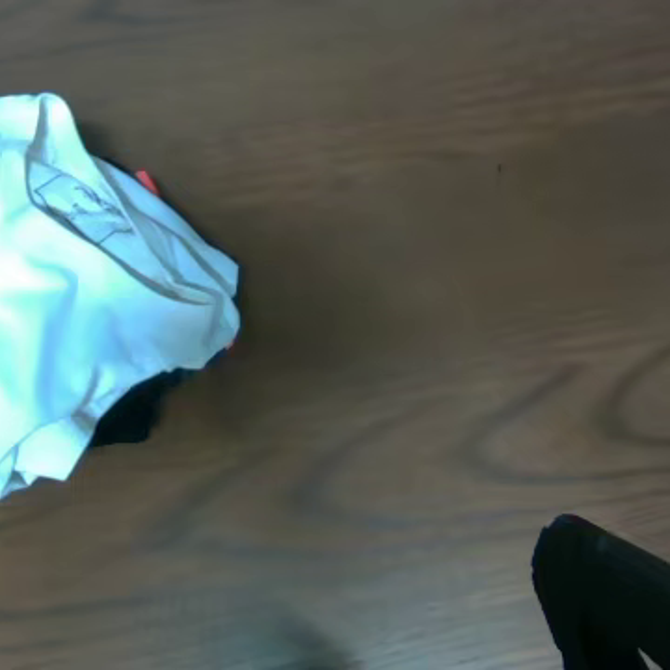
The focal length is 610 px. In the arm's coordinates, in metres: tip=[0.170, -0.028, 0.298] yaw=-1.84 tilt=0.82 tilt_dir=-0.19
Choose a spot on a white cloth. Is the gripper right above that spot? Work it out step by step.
White cloth: at (53, 291)
Spot straight below the gripper: (289, 558)
Error right in the image ≈ -0.122 m
Error up in the image ≈ 0.131 m
Image right, in the arm's axes = (cos(yaw), sin(yaw)) = (cos(-1.84), sin(-1.84)) = (-0.266, -0.964)
Image up, in the arm's axes = (-sin(yaw), cos(yaw)) = (0.964, -0.266)
Move = error right × image right + error up × image up = -0.122 × (-0.266, -0.964) + 0.131 × (0.964, -0.266) = (0.159, 0.083) m
Target = tip + move = (0.170, -0.028) + (0.159, 0.083) = (0.329, 0.055) m
Distance to move = √(0.159² + 0.083²) = 0.179 m
Lined up (within 0.02 m)? 0.179 ≥ 0.02, so no
